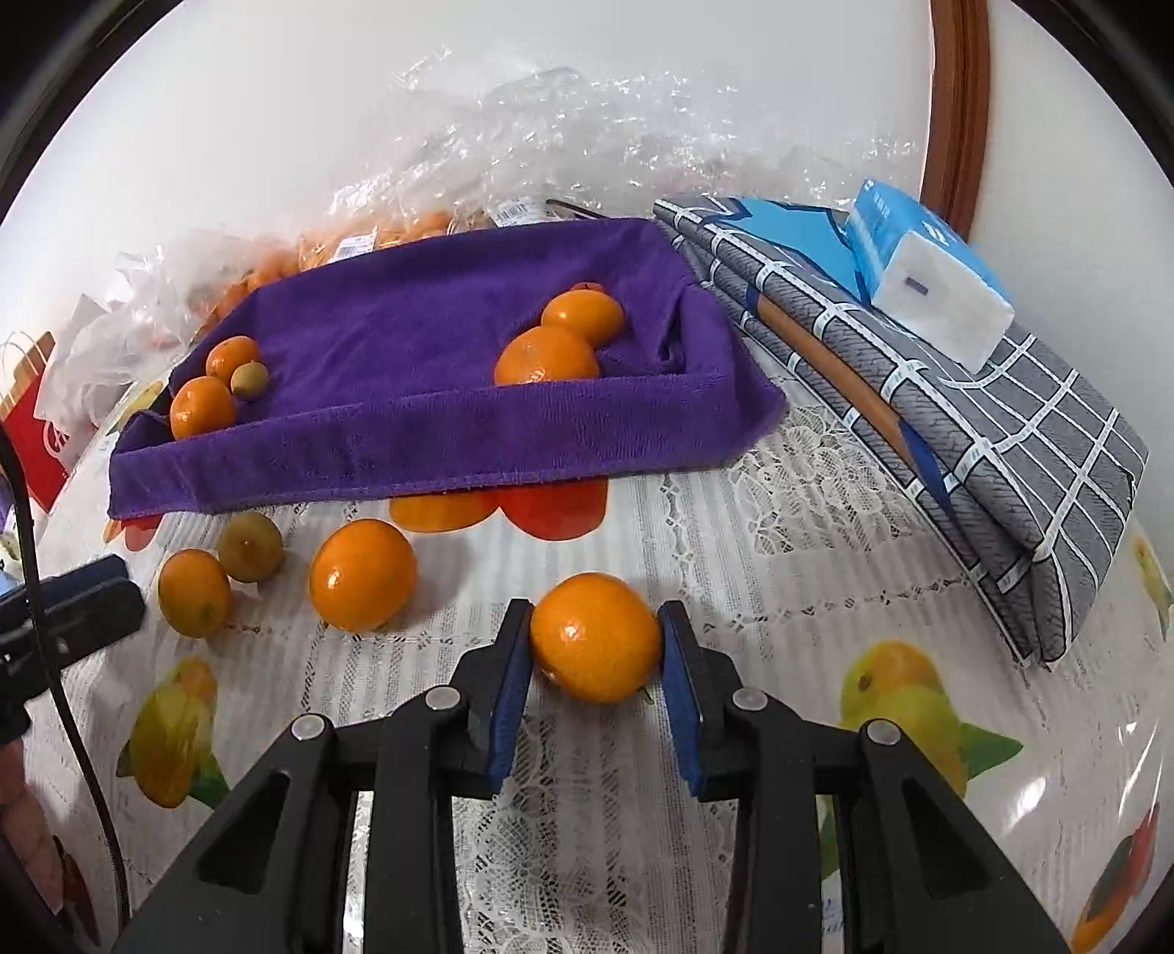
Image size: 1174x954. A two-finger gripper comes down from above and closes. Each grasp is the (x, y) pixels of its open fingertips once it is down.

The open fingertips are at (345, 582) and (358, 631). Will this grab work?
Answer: No

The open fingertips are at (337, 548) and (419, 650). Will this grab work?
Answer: Yes

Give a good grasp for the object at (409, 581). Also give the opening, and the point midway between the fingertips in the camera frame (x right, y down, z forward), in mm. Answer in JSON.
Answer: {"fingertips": [[285, 652], [484, 556]], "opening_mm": 76, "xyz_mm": [-67, 34, 126]}

